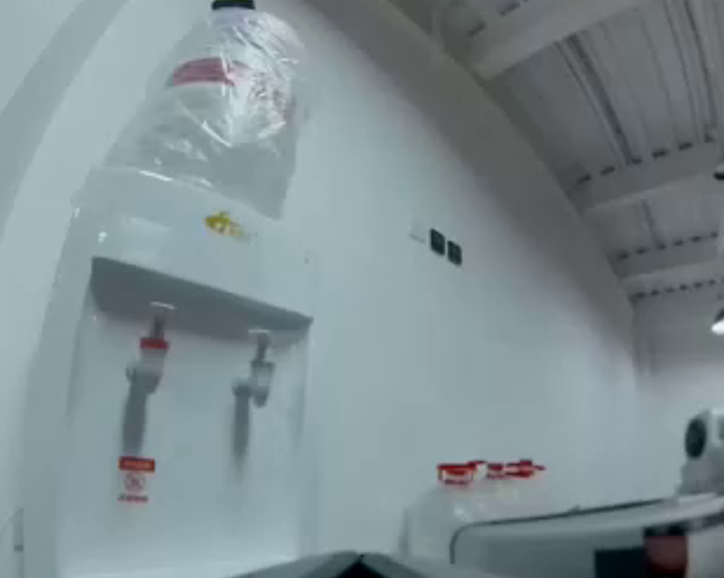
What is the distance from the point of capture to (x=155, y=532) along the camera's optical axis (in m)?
0.243

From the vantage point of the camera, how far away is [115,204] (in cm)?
28.8

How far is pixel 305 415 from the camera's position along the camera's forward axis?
0.372 metres

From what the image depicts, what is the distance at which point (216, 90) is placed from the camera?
459 mm

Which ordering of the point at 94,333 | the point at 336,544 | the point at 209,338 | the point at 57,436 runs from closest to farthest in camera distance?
1. the point at 57,436
2. the point at 94,333
3. the point at 209,338
4. the point at 336,544

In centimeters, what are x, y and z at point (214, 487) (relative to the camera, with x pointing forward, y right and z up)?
(29.8, -15.0, -19.7)

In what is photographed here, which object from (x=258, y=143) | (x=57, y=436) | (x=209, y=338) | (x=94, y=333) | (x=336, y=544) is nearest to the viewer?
(x=57, y=436)

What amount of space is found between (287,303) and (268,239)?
0.243 ft

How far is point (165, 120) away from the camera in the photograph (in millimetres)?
419

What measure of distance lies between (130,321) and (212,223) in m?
0.128

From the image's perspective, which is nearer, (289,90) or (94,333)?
(94,333)

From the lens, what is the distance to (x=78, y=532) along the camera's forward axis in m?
0.196

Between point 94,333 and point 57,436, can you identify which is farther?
point 94,333

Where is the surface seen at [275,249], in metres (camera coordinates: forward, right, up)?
(0.397, -0.096, 0.047)

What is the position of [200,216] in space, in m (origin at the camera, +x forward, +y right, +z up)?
(0.344, -0.161, 0.079)

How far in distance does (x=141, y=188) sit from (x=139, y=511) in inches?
12.14

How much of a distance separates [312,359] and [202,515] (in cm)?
21.1

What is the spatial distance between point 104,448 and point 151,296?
0.150 m

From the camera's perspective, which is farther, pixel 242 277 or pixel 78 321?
pixel 242 277

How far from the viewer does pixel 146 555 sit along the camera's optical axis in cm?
22.9

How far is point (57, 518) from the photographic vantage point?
18.0 centimetres

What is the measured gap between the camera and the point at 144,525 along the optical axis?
23.9 cm

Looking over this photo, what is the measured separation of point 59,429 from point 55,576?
0.405 feet
